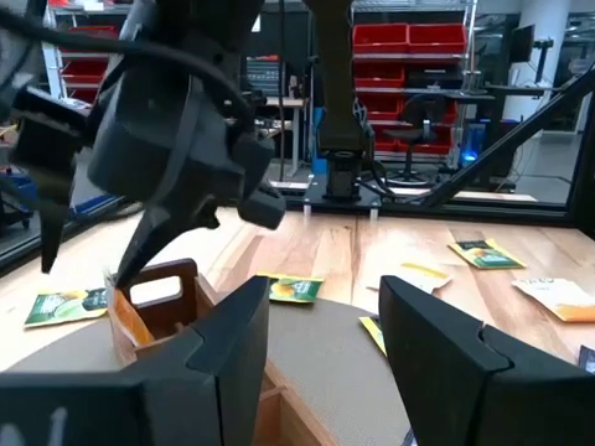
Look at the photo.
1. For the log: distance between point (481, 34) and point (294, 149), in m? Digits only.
2.22
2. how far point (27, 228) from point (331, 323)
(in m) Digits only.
3.04
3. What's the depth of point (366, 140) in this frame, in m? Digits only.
0.62
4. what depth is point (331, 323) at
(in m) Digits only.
0.37
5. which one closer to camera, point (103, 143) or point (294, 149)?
point (103, 143)
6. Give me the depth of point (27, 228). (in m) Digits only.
2.73
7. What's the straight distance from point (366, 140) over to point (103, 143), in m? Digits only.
0.50
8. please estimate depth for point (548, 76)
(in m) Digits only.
3.58
